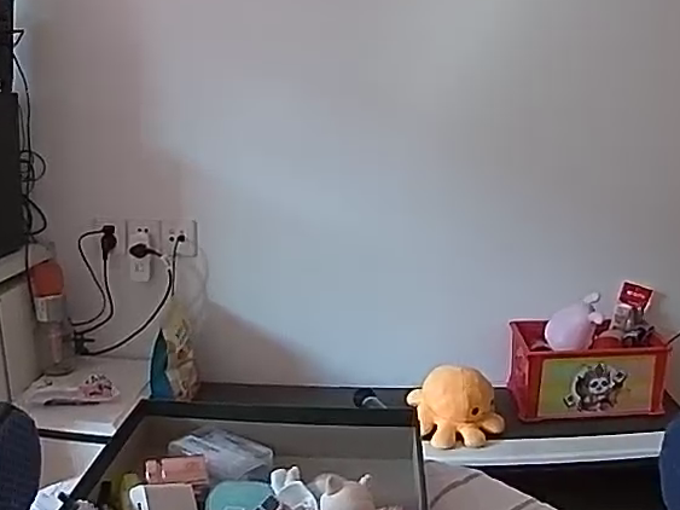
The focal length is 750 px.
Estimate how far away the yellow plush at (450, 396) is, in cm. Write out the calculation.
True span ≈ 17.5 cm
Edge pixels: (438, 366), (471, 446)
Span in the image = √((471 − 438)² + (446 − 366)²) = 87 px
Distance = focal length × true span / span in the image = 750 × 17.5 / 87 = 150.9 cm
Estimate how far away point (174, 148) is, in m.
1.69
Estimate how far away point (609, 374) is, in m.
1.49
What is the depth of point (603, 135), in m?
1.64
